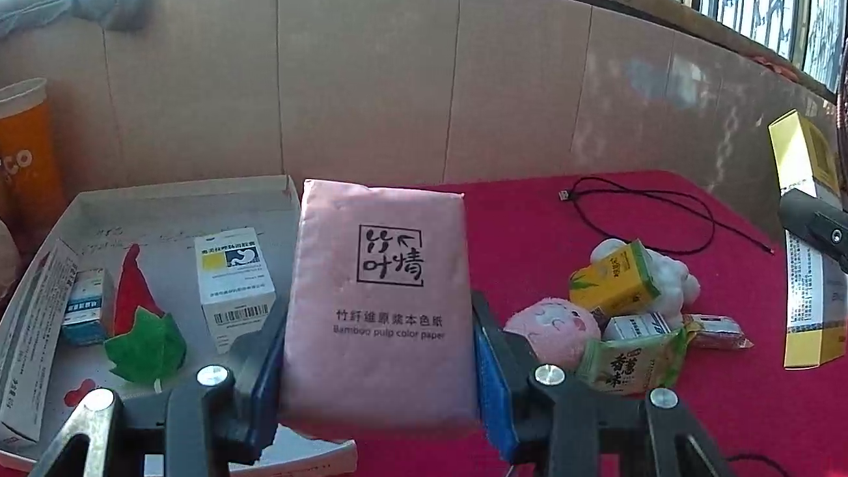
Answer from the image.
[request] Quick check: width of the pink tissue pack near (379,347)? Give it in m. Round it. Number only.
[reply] 0.05
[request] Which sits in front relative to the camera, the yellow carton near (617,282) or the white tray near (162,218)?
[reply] yellow carton
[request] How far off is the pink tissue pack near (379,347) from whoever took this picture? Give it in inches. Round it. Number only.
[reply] 4
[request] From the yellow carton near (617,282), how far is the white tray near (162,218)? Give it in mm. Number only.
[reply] 438
